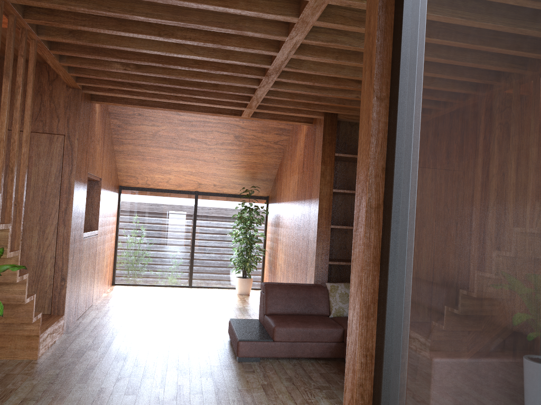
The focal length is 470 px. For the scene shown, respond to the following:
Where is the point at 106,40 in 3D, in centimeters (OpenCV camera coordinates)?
(-116, -111, 317)

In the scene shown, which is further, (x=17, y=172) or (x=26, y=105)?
(x=17, y=172)

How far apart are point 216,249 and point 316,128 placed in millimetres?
3273

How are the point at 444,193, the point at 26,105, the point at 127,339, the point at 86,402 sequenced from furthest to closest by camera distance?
the point at 127,339, the point at 26,105, the point at 86,402, the point at 444,193

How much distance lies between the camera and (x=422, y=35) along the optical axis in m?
1.32

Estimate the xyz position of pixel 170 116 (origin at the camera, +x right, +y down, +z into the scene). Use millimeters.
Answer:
(-1394, -1150, 6085)

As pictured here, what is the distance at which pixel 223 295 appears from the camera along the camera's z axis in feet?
22.9

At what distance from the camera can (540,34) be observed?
868 mm

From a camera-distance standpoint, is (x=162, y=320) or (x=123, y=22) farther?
(x=162, y=320)

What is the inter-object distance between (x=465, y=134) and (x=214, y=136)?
5.58 m

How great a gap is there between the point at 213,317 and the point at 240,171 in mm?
2499

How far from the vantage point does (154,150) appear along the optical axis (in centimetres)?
665

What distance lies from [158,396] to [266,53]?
2.36 meters

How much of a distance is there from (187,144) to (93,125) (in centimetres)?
168

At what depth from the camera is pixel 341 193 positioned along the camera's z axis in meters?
5.17

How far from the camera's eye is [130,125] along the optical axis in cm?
619

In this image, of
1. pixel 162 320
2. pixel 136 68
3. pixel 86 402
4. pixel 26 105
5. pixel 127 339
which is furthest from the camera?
pixel 162 320

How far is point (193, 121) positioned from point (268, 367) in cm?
357

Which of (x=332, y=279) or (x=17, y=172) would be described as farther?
(x=332, y=279)

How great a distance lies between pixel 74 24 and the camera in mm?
2862

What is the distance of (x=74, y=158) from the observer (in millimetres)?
4386

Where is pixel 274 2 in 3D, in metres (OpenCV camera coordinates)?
(-0.02, -1.10, 2.54)

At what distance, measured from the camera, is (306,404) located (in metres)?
3.04
